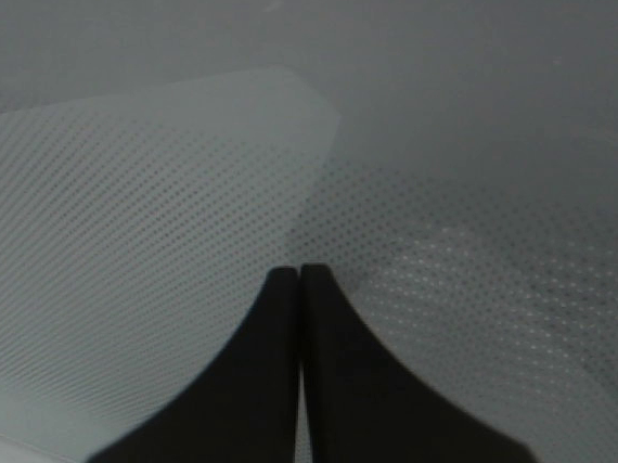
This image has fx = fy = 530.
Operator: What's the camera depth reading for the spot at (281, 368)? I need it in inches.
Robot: The camera is 3.2 inches from the spot at (281, 368).
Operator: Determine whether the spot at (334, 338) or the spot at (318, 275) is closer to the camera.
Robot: The closer one is the spot at (334, 338).
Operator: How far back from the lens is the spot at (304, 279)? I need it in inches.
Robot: Approximately 4.4 inches.
